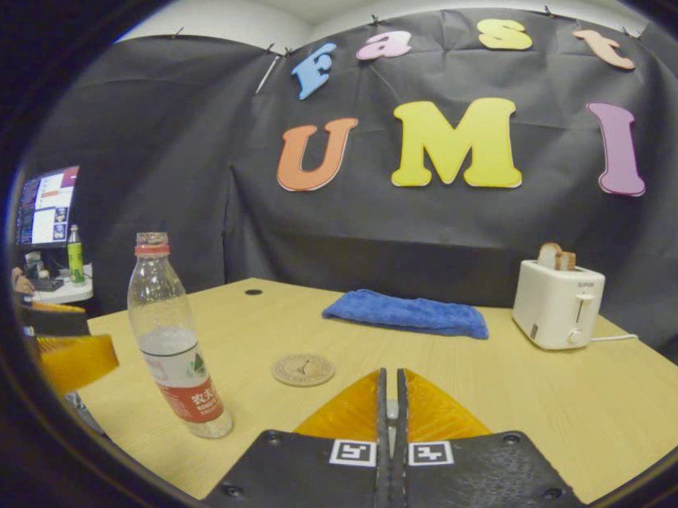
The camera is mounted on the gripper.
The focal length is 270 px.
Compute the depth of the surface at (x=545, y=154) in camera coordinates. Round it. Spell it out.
forty-five centimetres
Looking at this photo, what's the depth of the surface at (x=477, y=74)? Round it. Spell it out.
fifty-three centimetres
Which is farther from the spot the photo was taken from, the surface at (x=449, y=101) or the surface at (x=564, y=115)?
the surface at (x=449, y=101)
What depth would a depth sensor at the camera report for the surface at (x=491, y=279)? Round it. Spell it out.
fifty-eight centimetres
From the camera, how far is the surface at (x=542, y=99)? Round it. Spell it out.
forty-two centimetres
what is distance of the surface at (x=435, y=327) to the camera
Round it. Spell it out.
forty-eight centimetres
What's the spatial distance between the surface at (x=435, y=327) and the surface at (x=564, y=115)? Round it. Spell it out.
seventy-three centimetres
